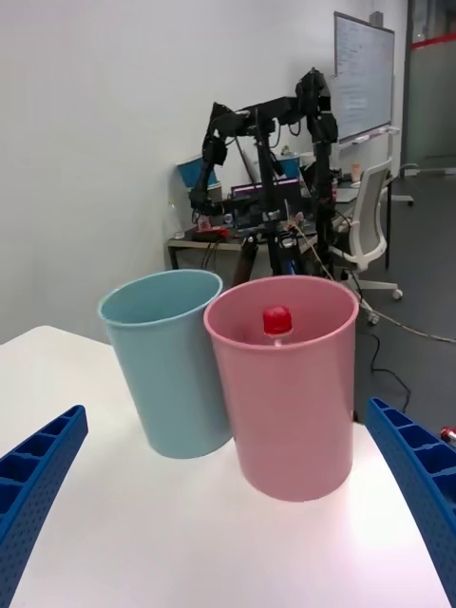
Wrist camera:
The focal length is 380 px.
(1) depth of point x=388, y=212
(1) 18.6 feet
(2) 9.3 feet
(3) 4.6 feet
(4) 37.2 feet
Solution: 2
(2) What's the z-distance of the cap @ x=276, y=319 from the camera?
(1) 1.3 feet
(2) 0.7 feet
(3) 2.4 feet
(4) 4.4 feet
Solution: 1
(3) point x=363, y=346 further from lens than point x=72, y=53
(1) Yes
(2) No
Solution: 1
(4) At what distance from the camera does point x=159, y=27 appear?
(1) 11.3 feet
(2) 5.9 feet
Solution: 2
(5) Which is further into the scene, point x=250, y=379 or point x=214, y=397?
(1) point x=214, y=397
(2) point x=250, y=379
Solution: 1
